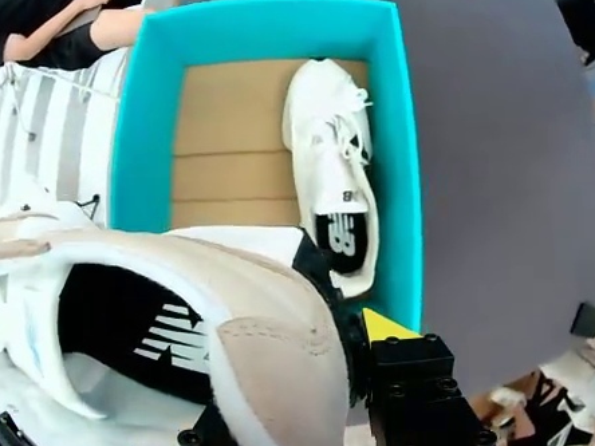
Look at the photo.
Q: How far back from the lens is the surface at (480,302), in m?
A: approx. 0.381 m
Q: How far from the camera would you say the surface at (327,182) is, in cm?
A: approx. 27.4 cm
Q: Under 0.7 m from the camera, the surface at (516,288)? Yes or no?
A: yes
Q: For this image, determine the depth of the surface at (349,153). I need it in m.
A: approx. 0.282 m
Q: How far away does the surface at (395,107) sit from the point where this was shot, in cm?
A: approx. 26.2 cm
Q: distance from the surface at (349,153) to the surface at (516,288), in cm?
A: approx. 39.3 cm
